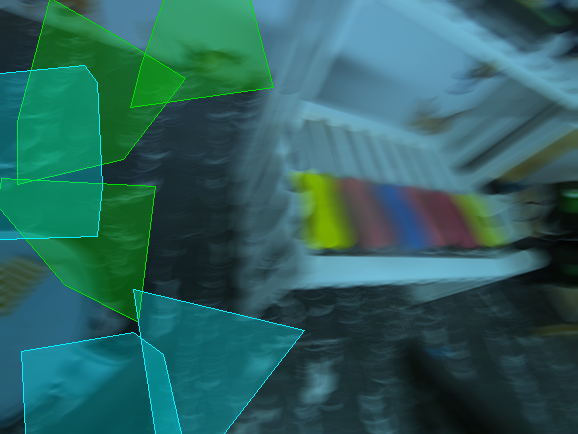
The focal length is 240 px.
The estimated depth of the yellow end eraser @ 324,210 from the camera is 205mm.
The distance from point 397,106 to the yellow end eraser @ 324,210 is 523mm.
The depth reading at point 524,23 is 167mm.
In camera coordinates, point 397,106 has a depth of 597mm.
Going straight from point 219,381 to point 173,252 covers 140mm.
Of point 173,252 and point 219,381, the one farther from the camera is point 173,252.
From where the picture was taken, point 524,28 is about 170mm away.
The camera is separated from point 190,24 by 410mm.
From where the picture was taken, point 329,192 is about 218mm away.
